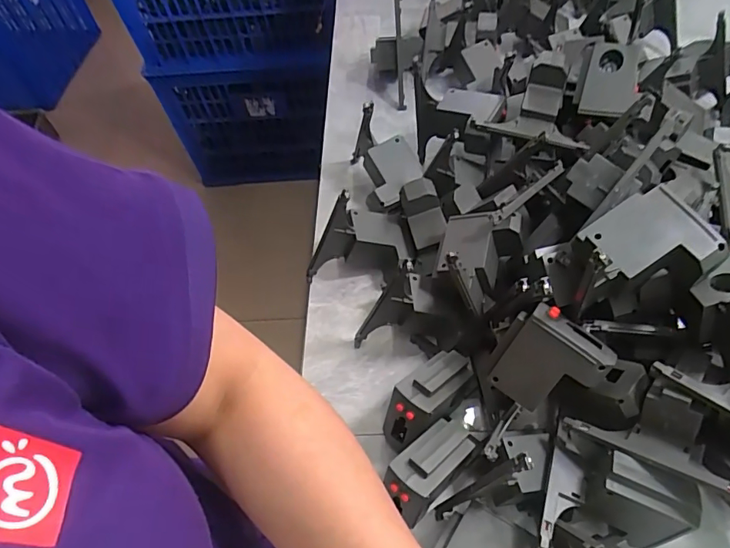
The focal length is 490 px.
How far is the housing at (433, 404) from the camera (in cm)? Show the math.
Edge pixels: (382, 429), (470, 363)
True size: about 10.5 cm
Size in pixels = sqrt((470 - 382)^2 + (429 - 363)^2) = 110 px
Distance = focal length * true size / size in pixels = 490 * 10.5 / 110 = 46.8 cm
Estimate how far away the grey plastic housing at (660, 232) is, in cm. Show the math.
Edge pixels: (626, 199), (704, 272)
True size: about 8.0 cm
Size in pixels = sqrt((704 - 626)^2 + (272 - 199)^2) = 107 px
Distance = focal length * true size / size in pixels = 490 * 8.0 / 107 = 36.6 cm
